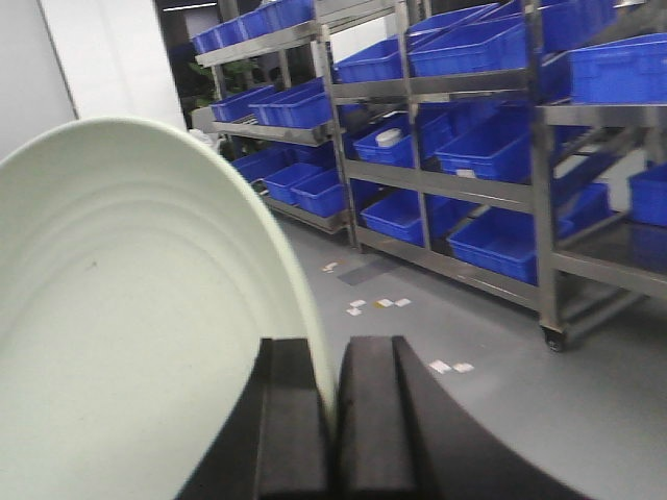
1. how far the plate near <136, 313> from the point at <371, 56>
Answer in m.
2.5 m.
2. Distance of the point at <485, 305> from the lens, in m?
2.2 m.
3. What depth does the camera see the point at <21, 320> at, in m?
0.2 m.
